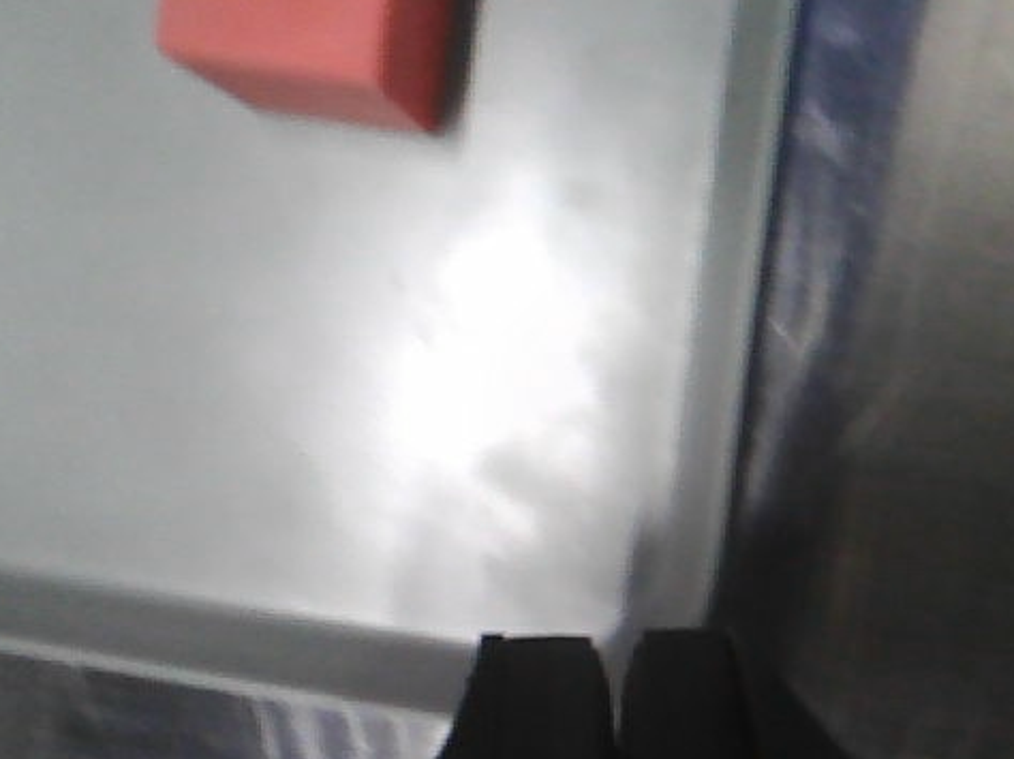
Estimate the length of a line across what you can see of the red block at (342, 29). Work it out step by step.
True size ≈ 4.6 cm
Endpoints: (159, 15), (447, 37)
Size in the image = √((447 − 159)² + (37 − 15)²) = 289 px
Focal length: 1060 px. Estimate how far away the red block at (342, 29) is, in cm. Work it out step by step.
Distance = focal length × true size / size in the image = 1060 × 4.6 / 289 = 16.9 cm
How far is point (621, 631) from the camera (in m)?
0.192
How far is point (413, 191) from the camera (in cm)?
19.5
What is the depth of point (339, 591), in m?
0.197
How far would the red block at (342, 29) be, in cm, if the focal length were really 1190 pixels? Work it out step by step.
Distance = focal length × true size / size in the image = 1190 × 4.6 / 289 = 18.9 cm
